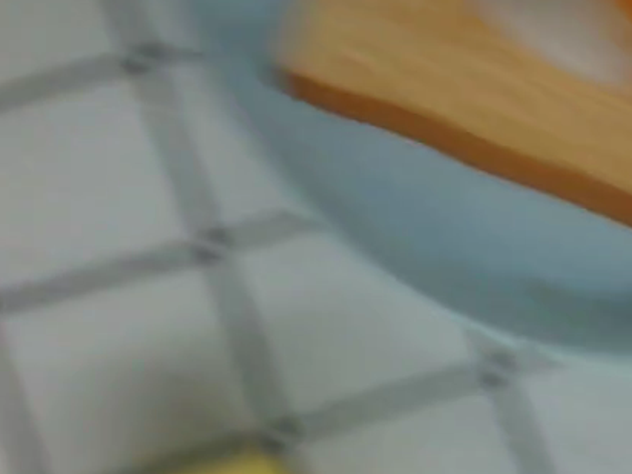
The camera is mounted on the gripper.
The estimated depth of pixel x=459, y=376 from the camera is 0.300 m.
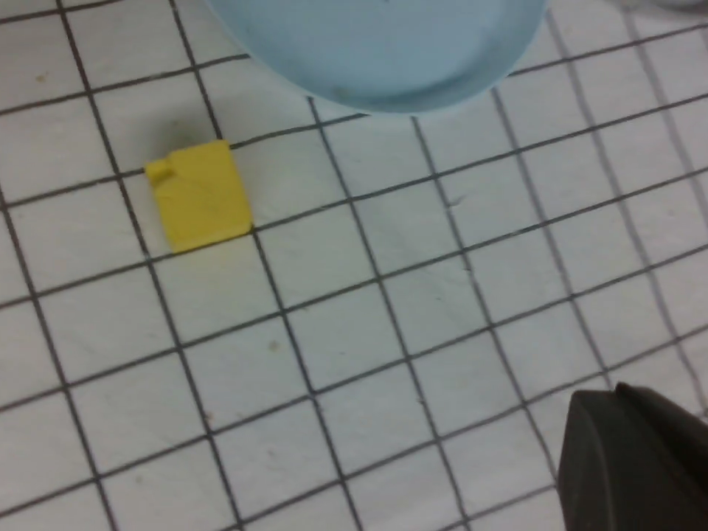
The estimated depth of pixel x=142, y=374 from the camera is 0.297 m.
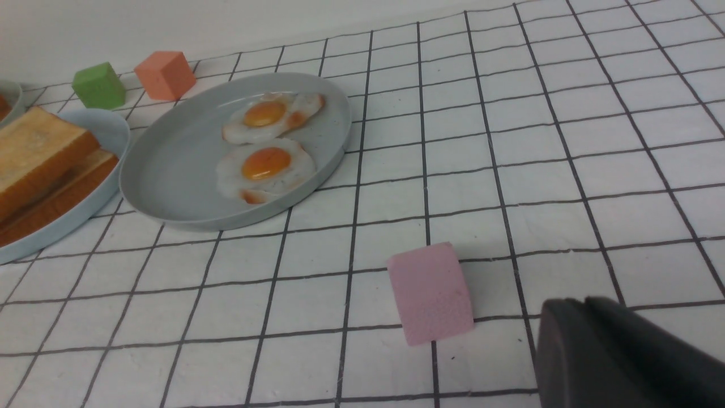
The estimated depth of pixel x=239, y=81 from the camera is 0.478 m.
